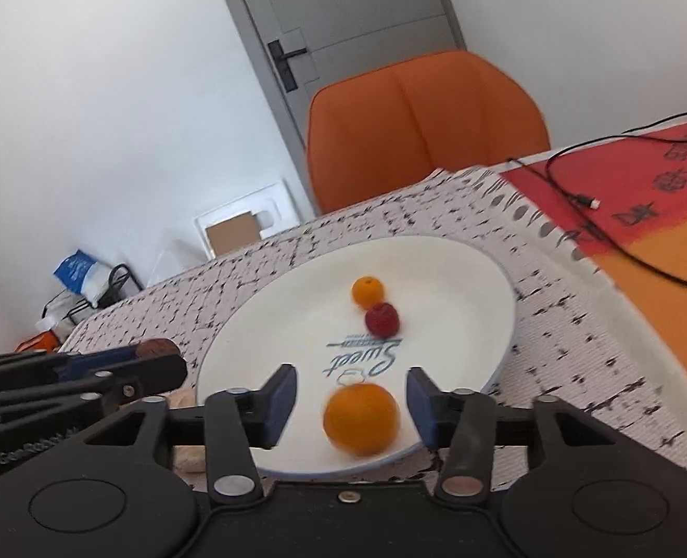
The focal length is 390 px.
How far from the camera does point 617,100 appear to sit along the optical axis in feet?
2.240

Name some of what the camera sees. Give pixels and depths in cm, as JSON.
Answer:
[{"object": "white plate", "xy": [463, 296], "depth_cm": 24.5}, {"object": "orange", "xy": [361, 418], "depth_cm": 15.6}]

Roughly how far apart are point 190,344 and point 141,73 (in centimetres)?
161.2

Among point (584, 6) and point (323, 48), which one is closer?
point (584, 6)

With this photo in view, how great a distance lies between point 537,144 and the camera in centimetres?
64.7

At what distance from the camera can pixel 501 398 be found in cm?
19.1

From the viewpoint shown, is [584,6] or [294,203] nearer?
[584,6]

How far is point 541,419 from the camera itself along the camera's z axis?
0.075 metres

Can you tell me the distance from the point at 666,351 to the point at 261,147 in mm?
1667

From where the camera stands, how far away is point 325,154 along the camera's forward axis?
66.5cm

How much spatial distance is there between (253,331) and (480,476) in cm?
24.8

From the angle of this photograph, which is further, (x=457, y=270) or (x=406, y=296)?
(x=406, y=296)

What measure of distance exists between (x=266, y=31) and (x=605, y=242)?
1.567 m

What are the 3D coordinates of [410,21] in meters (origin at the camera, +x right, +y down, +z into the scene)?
(0.277, -1.086, 1.362)

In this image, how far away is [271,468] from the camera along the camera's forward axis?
160mm

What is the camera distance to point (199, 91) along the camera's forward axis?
4.794 ft

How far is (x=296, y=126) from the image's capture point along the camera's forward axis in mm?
1564

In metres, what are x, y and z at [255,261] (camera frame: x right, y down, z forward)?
(-0.108, -0.021, 0.467)
